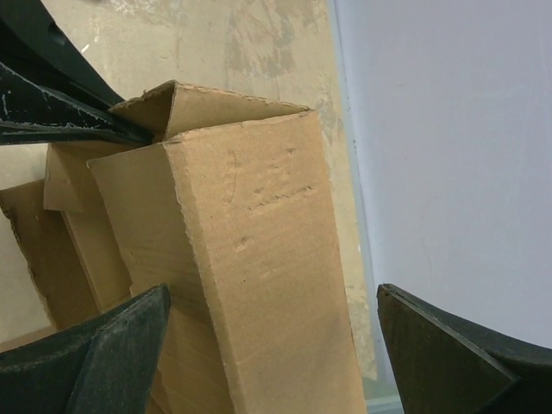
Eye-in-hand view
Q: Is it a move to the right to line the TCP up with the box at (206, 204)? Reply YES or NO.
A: NO.
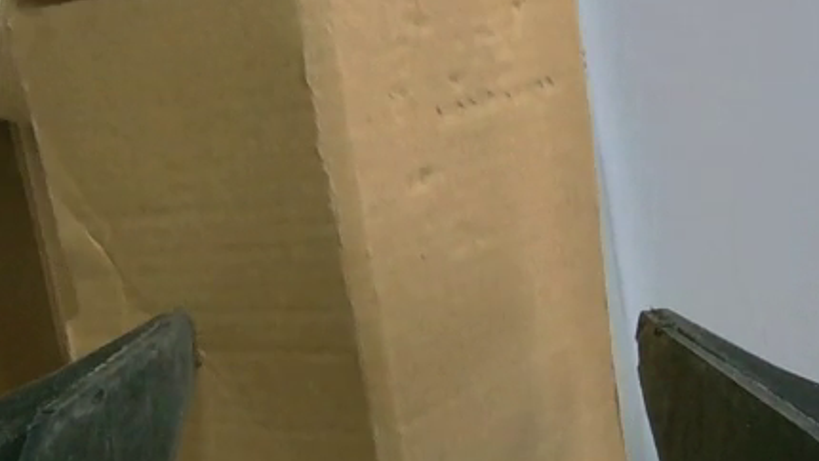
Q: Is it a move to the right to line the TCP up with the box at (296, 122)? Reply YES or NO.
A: NO.
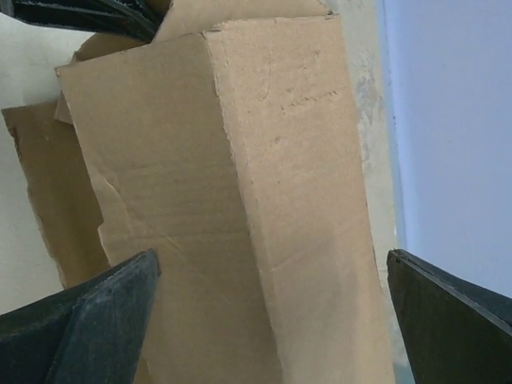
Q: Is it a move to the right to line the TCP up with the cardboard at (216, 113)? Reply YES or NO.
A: NO.
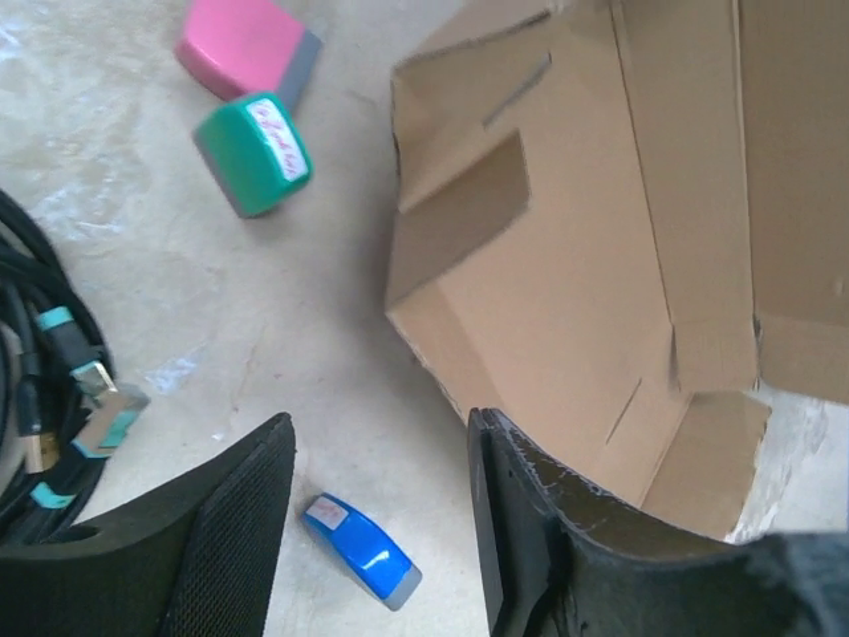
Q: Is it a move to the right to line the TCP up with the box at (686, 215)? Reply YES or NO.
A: YES.
